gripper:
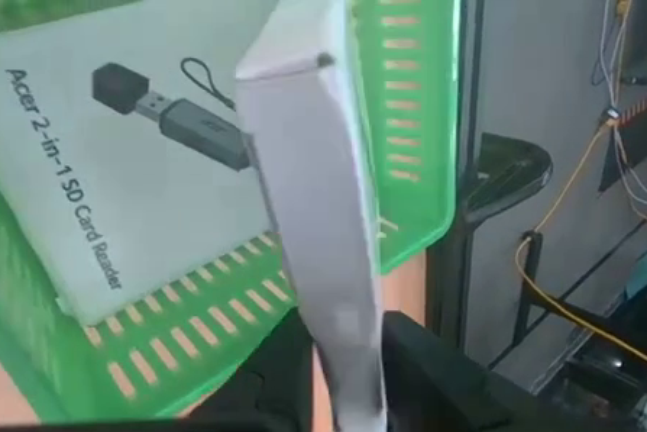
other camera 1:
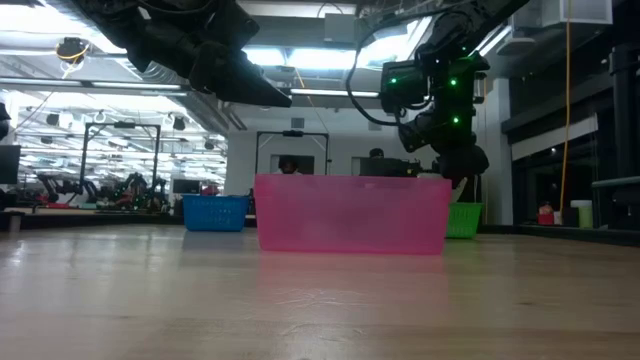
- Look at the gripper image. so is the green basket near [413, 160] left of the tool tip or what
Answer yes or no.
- No.
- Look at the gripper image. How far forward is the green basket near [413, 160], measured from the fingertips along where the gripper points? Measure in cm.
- About 8.5 cm, forward only.
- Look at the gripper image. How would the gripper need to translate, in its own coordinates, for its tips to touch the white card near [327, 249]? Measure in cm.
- 0.7 cm to the left, 3.2 cm up and 2.8 cm back from the fingertips.
